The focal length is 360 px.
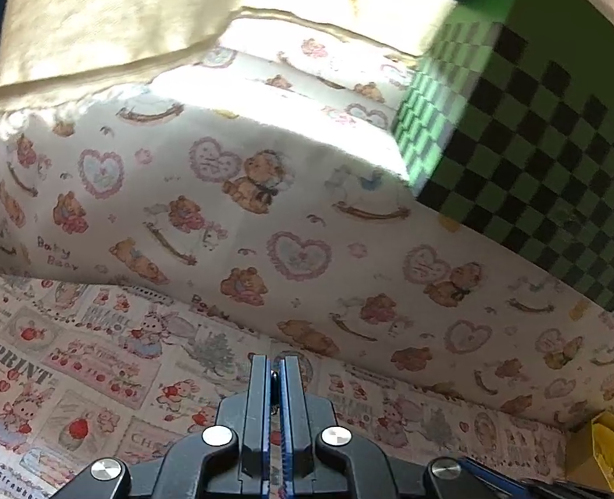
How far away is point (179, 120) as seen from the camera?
17.0cm

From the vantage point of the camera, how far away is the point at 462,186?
0.490 ft

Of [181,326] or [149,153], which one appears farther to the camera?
[181,326]

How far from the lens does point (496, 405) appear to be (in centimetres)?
26.3

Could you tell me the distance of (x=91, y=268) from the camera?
0.754 feet

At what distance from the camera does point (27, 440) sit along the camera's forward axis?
120 mm

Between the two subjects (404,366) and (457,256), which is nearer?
(457,256)

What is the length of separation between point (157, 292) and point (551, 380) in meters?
0.327

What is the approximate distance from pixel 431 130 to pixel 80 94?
0.154 m

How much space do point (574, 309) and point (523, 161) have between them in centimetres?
13.7

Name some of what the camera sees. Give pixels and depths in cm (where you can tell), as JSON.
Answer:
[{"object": "printed strawberry-and-bunny cloth", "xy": [49, 396], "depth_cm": 14.7}, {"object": "green-and-black checkered box", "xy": [556, 141], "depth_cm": 12.7}, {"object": "yellow-lined box", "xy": [611, 455]}, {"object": "teddy-bear-print backdrop", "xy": [271, 211], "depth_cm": 19.2}]

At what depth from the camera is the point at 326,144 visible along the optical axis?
0.175 metres

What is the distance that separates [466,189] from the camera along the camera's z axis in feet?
0.492

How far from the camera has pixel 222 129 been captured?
172mm

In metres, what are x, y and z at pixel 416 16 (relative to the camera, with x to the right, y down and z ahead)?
(0.055, -0.112, 0.139)

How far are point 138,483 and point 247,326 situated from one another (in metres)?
0.182

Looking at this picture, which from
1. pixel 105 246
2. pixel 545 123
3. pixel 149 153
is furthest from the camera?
pixel 105 246

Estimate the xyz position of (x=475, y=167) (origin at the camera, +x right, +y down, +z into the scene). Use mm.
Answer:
(75, -37, 143)
